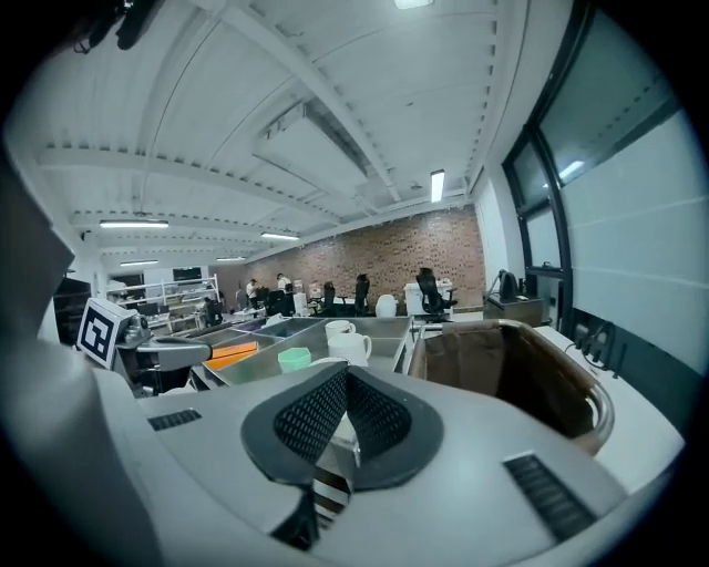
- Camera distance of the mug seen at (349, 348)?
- 34.5 centimeters or so.
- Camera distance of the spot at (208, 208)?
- 261.4 centimeters or so.
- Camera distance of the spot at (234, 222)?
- 353.5 centimeters or so.
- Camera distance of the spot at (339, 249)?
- 476.7 centimeters or so.
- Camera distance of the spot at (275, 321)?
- 70.5 centimeters or so.
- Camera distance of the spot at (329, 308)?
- 360.0 centimeters or so.
